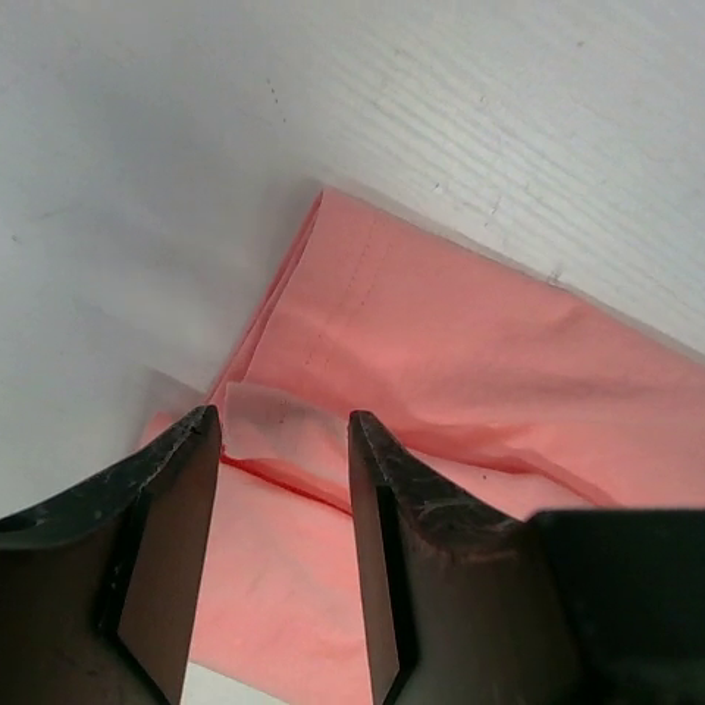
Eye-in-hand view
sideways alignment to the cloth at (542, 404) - 0.089 meters to the right
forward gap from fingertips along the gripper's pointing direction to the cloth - 0.033 meters
